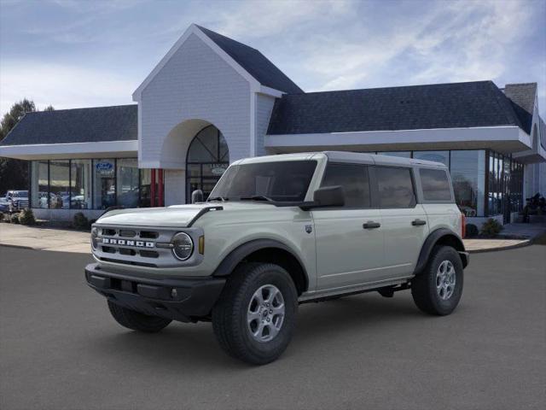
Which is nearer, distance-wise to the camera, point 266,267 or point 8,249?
point 266,267

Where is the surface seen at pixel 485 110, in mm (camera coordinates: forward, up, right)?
(19172, 3208, 7243)

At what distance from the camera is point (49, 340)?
6215 millimetres

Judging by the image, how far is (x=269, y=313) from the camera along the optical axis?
5.32 metres

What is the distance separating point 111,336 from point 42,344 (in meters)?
0.72

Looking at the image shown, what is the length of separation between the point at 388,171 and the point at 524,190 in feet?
98.9

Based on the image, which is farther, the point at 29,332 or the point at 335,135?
the point at 335,135

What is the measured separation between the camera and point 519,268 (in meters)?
12.2

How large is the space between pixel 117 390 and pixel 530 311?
571cm

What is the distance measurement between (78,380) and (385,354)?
2.87 metres

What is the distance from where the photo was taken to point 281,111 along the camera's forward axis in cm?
2256

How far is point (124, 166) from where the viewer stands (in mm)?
27250

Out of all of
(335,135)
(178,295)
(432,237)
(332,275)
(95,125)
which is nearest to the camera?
(178,295)

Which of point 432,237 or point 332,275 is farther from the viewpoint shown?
point 432,237

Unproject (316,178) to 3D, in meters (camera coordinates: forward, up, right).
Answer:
(6.09, 0.28, 0.48)

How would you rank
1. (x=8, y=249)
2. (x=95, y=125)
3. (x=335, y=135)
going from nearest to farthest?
(x=8, y=249) < (x=335, y=135) < (x=95, y=125)

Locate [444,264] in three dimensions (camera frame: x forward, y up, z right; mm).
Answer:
(7457, -785, 2264)

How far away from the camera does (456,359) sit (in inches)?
212

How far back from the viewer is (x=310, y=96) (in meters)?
22.4

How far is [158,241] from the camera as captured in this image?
201 inches

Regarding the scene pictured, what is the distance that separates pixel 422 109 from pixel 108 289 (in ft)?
55.1

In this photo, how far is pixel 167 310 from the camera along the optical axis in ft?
16.5

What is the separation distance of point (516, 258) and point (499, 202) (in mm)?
10997
